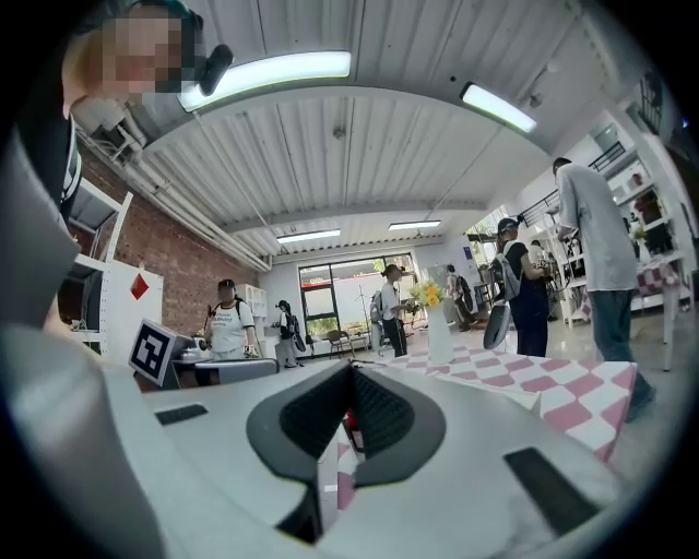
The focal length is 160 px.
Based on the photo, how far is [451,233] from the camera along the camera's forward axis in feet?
14.74

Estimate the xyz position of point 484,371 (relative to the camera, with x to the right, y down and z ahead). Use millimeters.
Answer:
(419, 303, 385)

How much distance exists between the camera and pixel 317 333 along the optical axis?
4077 mm

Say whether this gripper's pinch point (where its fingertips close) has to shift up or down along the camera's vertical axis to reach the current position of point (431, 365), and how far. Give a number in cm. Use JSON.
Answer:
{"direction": "down", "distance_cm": 30.8}

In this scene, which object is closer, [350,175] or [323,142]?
[323,142]

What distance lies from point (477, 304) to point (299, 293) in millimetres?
5389

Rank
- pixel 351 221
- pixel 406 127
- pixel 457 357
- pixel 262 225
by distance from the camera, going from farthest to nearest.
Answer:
pixel 351 221, pixel 262 225, pixel 406 127, pixel 457 357

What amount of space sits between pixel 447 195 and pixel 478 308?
3.82 meters

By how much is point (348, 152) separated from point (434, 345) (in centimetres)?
222.0

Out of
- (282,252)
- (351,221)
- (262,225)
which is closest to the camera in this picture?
(262,225)

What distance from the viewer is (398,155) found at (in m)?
1.93

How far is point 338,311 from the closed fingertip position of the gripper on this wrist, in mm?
4181

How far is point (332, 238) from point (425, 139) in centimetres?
295.6

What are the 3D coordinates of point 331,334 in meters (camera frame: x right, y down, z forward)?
(-0.446, 1.428, 3.784)

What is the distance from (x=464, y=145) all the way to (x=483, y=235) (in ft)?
13.57

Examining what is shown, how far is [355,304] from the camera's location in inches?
166.59

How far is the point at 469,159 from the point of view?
1968 mm

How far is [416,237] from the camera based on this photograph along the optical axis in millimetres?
4662

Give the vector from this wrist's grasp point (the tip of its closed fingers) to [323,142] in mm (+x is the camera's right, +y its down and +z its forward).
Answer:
(-301, -1602, 1503)

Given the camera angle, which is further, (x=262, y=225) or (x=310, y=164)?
(x=262, y=225)

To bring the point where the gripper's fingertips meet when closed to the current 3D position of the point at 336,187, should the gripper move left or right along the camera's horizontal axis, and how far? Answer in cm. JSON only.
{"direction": "left", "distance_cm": 20.1}

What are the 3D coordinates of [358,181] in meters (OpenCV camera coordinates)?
(0.134, -1.449, 2.361)

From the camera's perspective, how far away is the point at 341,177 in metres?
2.22

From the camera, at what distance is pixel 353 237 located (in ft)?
13.88

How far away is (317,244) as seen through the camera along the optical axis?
423.4 centimetres

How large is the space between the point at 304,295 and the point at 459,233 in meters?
4.77

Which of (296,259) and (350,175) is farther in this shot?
(296,259)
